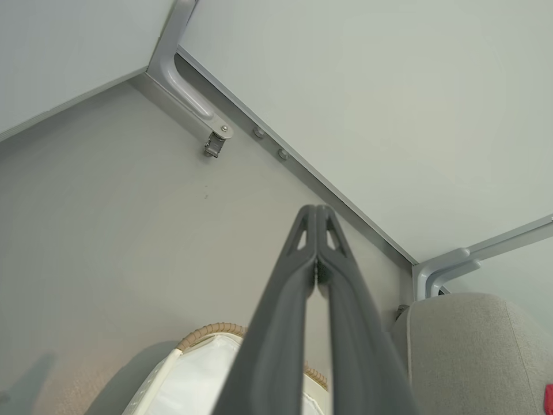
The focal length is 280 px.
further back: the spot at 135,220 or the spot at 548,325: The spot at 548,325
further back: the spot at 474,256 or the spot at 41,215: The spot at 474,256
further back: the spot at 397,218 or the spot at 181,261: The spot at 397,218
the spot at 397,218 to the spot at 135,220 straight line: 664 mm
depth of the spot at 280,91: 659 mm
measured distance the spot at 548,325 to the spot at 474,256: 472 mm
